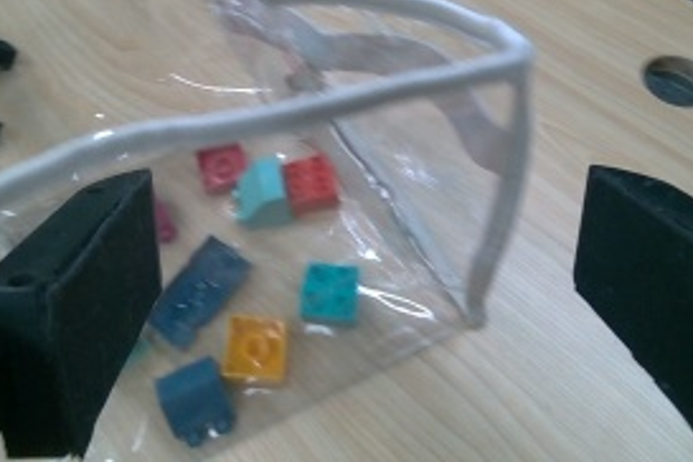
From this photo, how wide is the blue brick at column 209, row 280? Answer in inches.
Around 1.3 in, I'd say.
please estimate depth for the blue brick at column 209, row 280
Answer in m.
The depth is 0.336 m.
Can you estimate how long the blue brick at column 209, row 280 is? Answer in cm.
Around 6.5 cm long.
